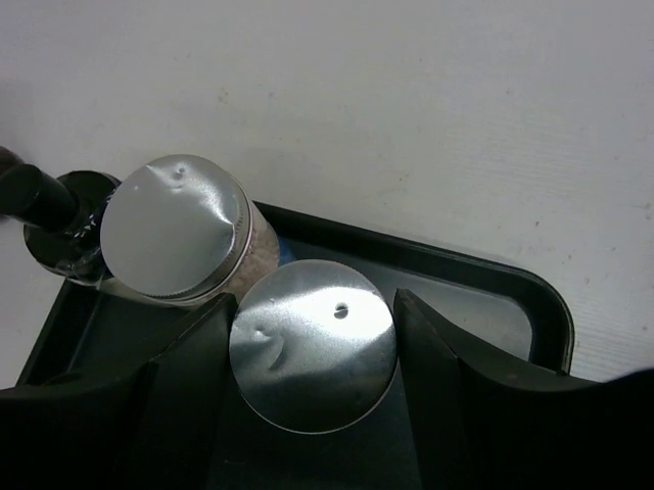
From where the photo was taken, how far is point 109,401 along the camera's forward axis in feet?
0.215

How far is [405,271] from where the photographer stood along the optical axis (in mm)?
286

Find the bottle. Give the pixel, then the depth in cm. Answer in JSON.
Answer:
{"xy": [46, 204], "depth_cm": 17.5}

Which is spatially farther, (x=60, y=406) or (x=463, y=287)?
(x=463, y=287)

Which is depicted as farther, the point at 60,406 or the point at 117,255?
the point at 117,255

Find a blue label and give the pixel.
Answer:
(285,251)

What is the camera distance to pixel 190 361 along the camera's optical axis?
10.2 cm

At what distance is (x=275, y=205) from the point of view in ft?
1.026

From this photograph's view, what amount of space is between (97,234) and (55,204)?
0.076 ft

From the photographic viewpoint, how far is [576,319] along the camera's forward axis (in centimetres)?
26.6

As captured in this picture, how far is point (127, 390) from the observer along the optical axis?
7.1 centimetres

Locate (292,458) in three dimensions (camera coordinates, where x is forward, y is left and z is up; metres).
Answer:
(0.261, 0.024, -0.138)

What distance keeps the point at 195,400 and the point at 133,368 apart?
31mm

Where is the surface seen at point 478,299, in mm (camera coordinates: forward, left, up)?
(275, -103, -35)

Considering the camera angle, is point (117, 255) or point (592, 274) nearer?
point (117, 255)

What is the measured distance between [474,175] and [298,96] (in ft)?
0.518

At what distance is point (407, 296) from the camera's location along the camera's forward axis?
0.136 metres

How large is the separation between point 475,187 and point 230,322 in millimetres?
226

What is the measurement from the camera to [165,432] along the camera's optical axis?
86mm
